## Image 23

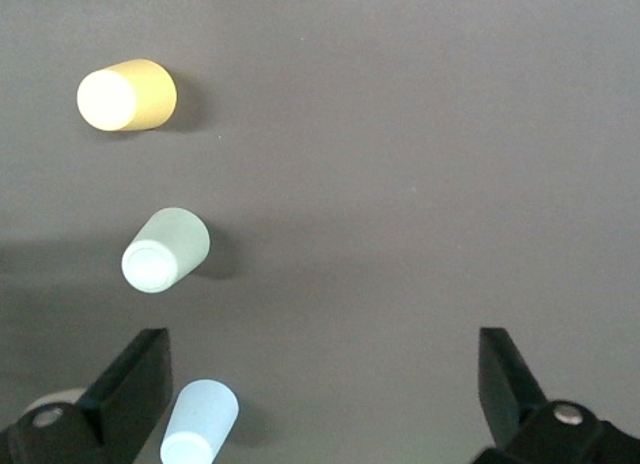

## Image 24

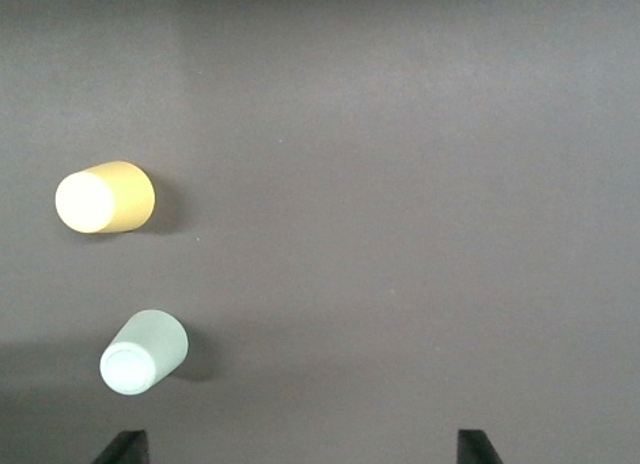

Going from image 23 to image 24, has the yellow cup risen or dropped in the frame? Dropped.
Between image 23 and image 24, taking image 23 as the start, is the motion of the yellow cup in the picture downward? Yes.
